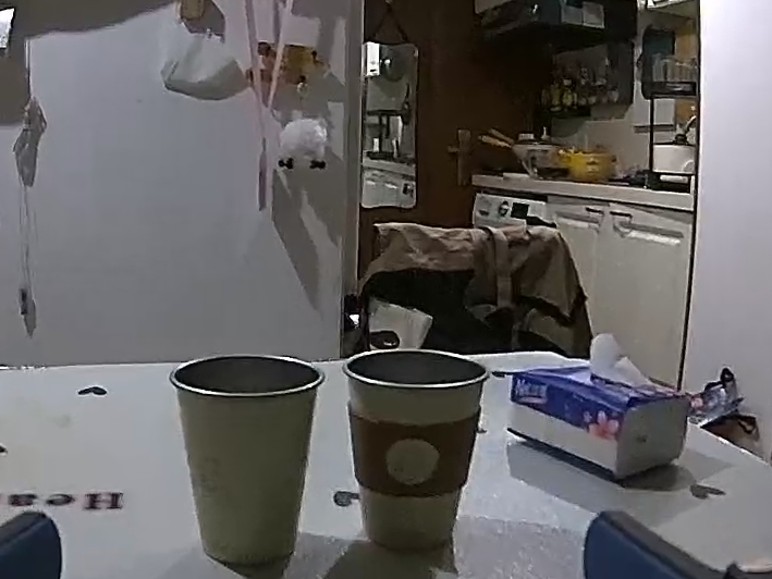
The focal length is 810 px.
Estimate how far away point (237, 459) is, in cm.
40.9
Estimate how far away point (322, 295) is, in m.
1.469
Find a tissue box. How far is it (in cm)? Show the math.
Pixel: (623, 429)
Edges: (583, 462), (608, 378)
Span in the image = sqrt((608 - 583)**2 + (462 - 378)**2) = 88 px
Real span ~ 6.2 cm
Distance = focal length * real span / span in the image = 810 * 6.2 / 88 = 57.1 cm
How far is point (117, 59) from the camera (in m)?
1.318
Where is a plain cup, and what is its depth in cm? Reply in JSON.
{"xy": [242, 405], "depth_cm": 39.8}
